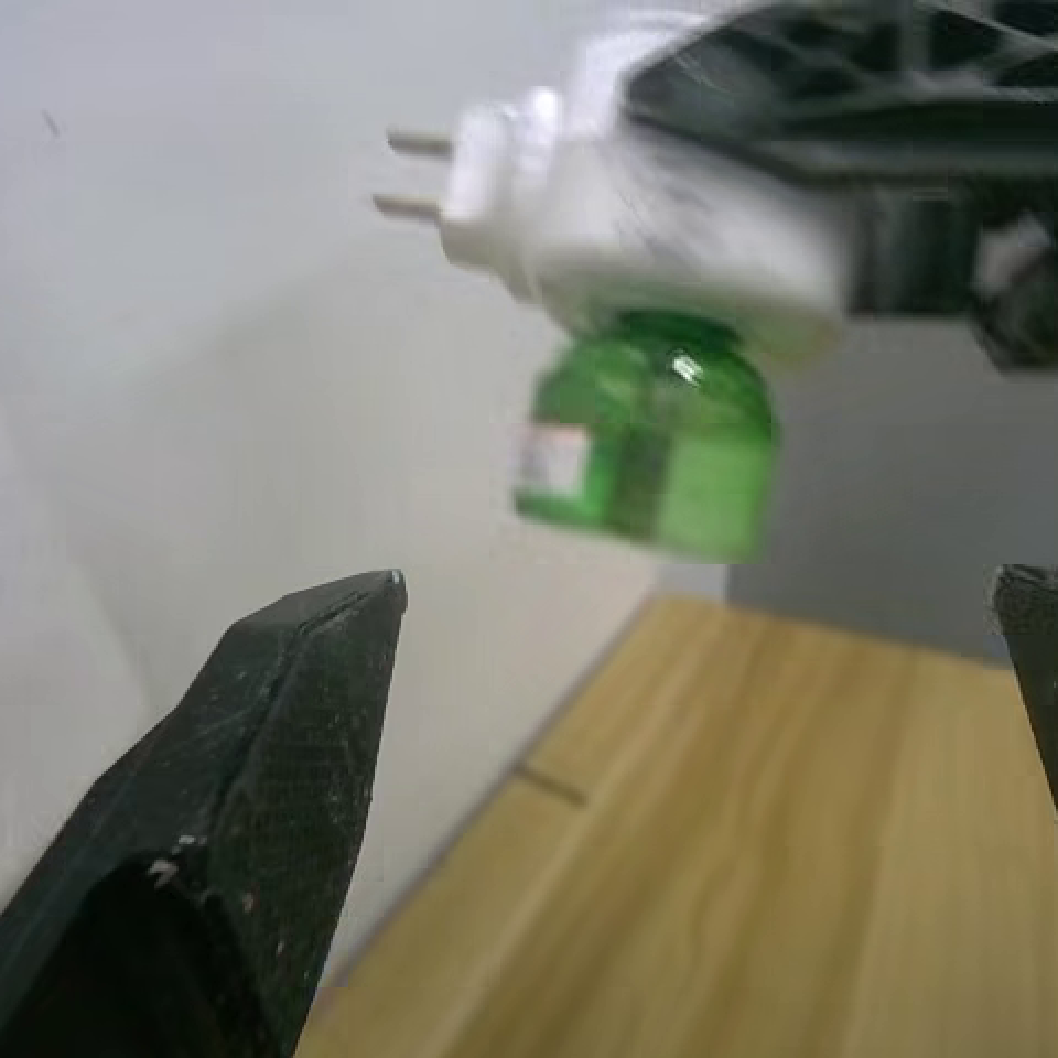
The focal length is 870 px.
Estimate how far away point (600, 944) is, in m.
0.379
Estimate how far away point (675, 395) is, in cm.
11.6
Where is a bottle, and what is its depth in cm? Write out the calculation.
Pixel: (657, 437)
Opposite edges: (629, 538), (681, 316)
Span in pixels = √((681 - 629)² + (538 - 316)²) = 228 px
Actual span ≈ 3.1 cm
Depth = focal length · actual span / span in pixels = 870 · 3.1 / 228 = 11.8 cm
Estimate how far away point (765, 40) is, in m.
0.108
